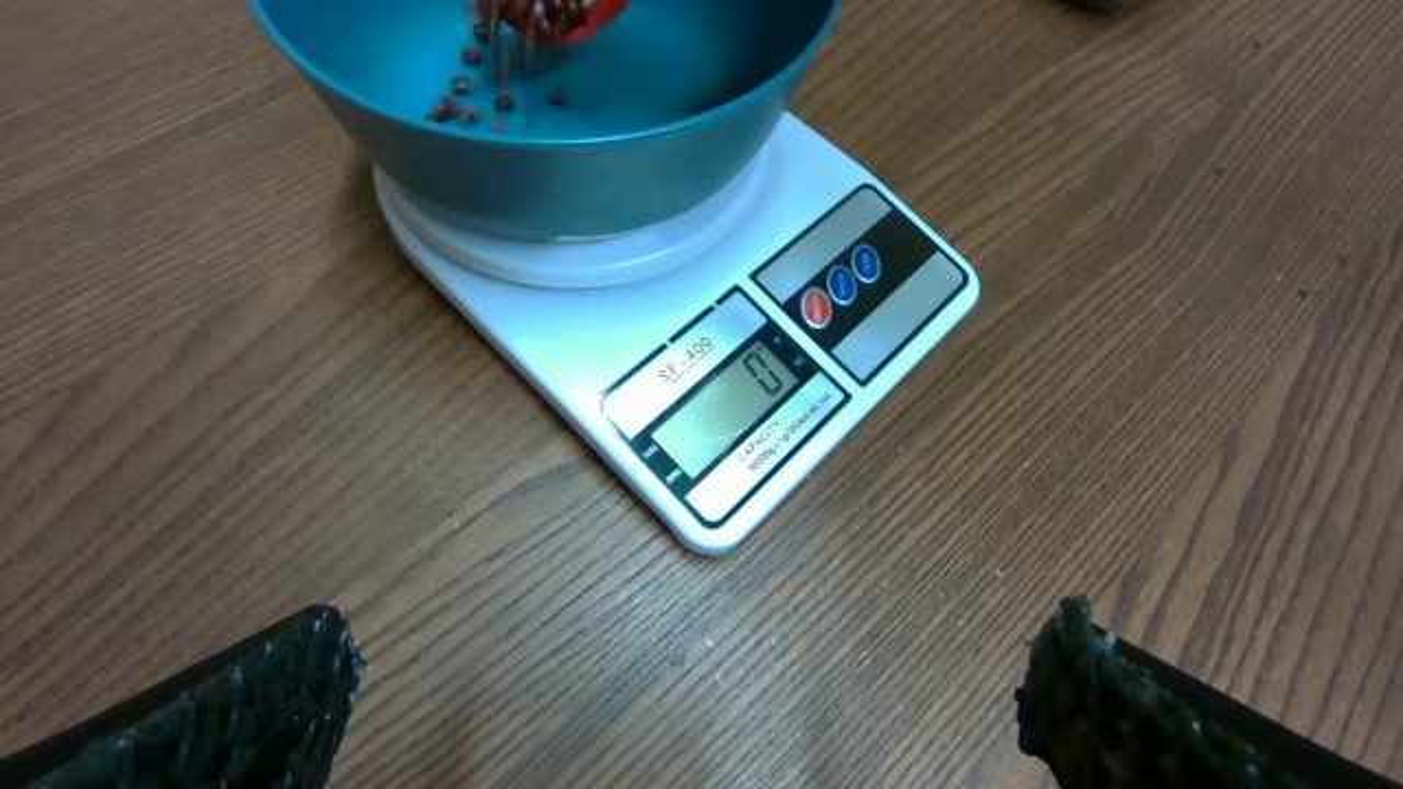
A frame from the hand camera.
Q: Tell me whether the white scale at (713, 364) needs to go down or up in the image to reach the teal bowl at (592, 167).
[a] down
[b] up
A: b
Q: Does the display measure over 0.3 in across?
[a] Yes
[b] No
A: a
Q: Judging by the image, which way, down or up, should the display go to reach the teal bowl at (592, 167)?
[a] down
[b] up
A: b
